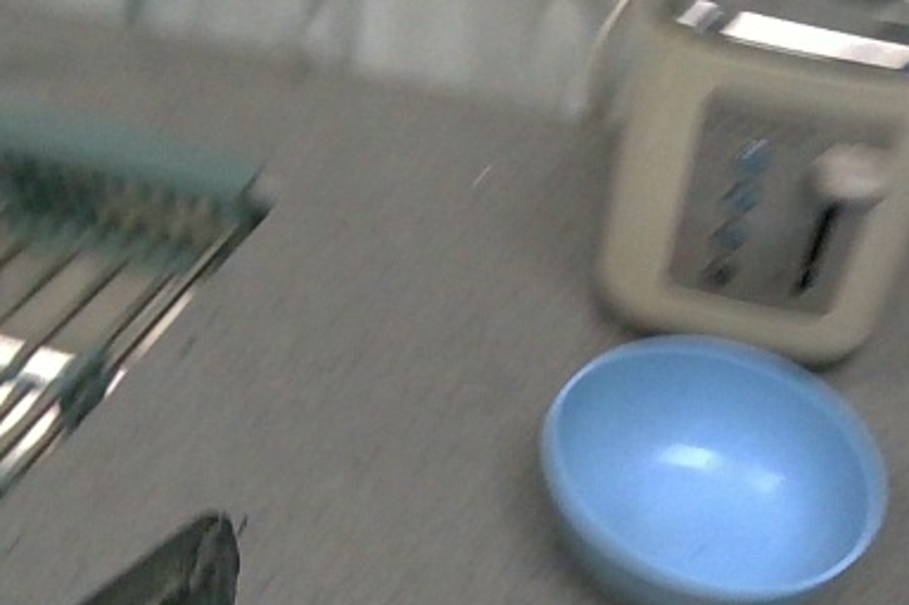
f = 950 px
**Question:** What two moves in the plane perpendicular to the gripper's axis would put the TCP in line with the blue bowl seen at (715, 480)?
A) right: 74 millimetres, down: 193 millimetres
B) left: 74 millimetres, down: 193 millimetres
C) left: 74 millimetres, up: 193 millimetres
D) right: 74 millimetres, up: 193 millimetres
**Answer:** A

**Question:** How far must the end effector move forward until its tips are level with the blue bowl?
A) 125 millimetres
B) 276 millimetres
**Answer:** B

